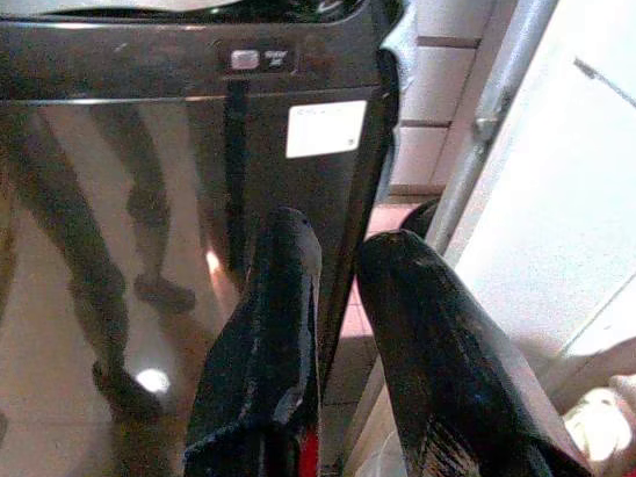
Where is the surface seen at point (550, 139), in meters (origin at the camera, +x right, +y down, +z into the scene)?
(0.157, -0.067, 0.318)

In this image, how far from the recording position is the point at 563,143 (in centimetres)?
30.6

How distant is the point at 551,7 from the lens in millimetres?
296

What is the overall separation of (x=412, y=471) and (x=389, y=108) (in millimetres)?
351

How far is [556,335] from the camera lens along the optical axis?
1.075 ft

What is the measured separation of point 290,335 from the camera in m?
0.07

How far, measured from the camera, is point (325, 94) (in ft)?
1.18

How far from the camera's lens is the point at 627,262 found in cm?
26.5

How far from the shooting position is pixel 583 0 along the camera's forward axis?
0.898ft

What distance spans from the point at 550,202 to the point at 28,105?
369mm

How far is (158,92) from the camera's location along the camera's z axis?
0.33 metres

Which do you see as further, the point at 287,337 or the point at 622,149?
the point at 622,149

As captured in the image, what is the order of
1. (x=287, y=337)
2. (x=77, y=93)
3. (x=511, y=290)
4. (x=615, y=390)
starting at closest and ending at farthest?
(x=287, y=337)
(x=615, y=390)
(x=77, y=93)
(x=511, y=290)

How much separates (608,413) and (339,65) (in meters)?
0.28

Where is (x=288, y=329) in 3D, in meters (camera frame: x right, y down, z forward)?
(-0.004, 0.013, 0.066)

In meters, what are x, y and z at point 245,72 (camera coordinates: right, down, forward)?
(-0.053, -0.120, 0.334)

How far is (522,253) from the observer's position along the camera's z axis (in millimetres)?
358

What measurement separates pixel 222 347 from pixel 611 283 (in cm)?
28.0

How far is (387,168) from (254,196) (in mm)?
125

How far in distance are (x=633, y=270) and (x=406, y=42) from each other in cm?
22.5

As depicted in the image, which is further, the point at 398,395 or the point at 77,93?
the point at 77,93

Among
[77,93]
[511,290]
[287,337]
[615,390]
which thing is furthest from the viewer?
[511,290]
